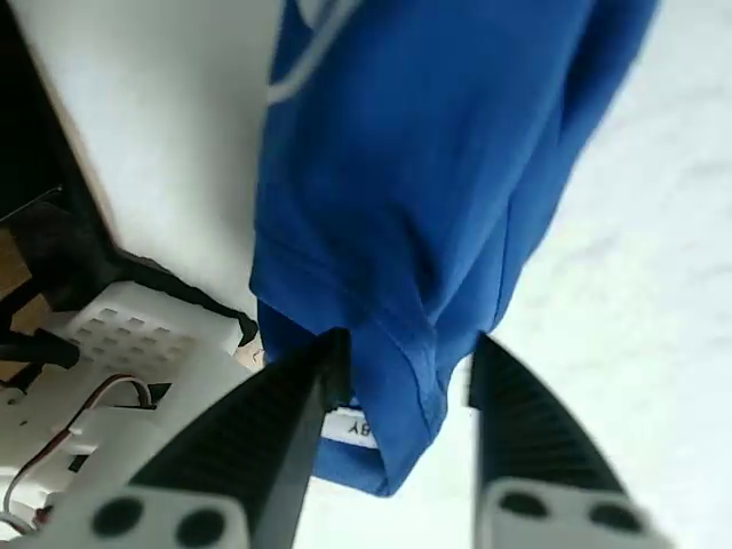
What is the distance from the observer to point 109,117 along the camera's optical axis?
181 mm

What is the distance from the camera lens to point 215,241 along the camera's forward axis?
20.3 cm

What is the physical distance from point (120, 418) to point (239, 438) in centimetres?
12.9

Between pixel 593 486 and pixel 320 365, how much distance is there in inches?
2.47

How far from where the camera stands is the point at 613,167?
17.4 cm

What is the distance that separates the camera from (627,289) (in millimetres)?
197

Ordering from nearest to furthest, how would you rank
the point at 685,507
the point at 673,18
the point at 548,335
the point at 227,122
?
the point at 673,18
the point at 227,122
the point at 548,335
the point at 685,507

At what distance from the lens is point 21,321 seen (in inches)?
8.55

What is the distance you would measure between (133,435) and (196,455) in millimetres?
121

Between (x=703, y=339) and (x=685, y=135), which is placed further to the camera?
(x=703, y=339)

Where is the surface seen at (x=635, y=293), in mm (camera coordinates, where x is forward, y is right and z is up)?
(198, 98, -7)

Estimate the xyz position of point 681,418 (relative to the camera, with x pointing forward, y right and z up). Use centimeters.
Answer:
(22.6, 13.2, -6.3)

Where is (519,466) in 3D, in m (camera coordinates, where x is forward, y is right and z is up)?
(0.086, 0.024, -0.032)

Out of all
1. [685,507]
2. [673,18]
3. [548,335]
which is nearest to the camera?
[673,18]

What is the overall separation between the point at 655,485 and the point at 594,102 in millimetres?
192

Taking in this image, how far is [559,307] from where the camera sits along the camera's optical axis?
20.4cm

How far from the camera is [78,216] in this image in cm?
20.1

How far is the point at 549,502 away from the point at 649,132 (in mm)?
137

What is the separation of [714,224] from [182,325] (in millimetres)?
202

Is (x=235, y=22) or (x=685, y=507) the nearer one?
(x=235, y=22)

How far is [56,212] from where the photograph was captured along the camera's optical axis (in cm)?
20.0

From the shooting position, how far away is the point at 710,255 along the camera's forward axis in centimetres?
18.7

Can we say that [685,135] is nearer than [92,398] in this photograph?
Yes
